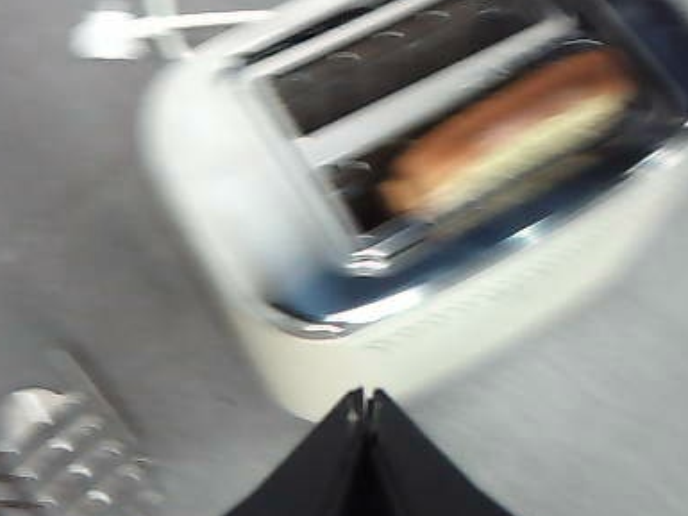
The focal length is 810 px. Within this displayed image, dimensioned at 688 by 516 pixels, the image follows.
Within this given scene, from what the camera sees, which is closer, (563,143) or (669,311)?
(563,143)

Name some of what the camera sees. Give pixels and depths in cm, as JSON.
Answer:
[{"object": "bread", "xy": [510, 154], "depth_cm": 31.5}, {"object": "rack", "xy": [59, 475], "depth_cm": 46.8}, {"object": "toaster", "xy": [247, 188], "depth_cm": 32.7}]

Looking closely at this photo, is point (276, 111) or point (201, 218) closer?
point (201, 218)

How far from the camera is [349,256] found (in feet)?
1.03

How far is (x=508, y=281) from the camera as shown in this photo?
353mm

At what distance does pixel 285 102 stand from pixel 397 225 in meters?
0.10

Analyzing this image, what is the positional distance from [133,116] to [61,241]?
101 millimetres

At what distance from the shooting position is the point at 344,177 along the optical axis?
33.2cm

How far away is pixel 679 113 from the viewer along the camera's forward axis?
34.3 centimetres

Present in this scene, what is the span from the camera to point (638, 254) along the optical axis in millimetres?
514

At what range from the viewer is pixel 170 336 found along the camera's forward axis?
50.0 cm

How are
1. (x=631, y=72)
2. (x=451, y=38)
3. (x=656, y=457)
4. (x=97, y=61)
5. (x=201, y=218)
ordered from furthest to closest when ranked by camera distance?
(x=97, y=61)
(x=656, y=457)
(x=451, y=38)
(x=631, y=72)
(x=201, y=218)

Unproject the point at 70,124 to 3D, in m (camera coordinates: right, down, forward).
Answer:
(-0.188, -0.092, 0.564)

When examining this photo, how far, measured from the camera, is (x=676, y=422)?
471 mm

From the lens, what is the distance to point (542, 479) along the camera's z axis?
46.0 centimetres

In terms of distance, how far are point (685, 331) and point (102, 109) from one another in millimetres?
411

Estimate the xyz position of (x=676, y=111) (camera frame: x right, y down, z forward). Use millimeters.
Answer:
(142, -63, 344)

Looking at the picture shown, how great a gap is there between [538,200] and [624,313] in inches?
8.09
